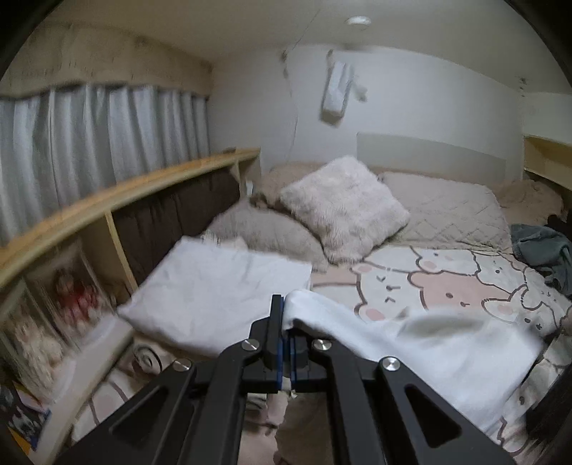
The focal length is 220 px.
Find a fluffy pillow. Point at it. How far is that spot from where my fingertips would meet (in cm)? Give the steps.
Where the fingertips would meet: at (283, 301), depth: about 13.1 cm
Fluffy pillow: at (342, 202), depth: about 66.8 cm
Forward = object depth - fingertip depth = 66.8 - 13.1 = 53.7 cm
Right of the fingertips: about 18.7 cm
Down from the fingertips: about -16.6 cm
Straight-line distance = sqrt(forward^2 + right^2 + down^2) = sqrt(53.7^2 + 18.7^2 + (-16.6)^2) = 59.2 cm
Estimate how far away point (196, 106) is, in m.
0.987
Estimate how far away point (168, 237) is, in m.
0.534
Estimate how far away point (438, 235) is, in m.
0.684
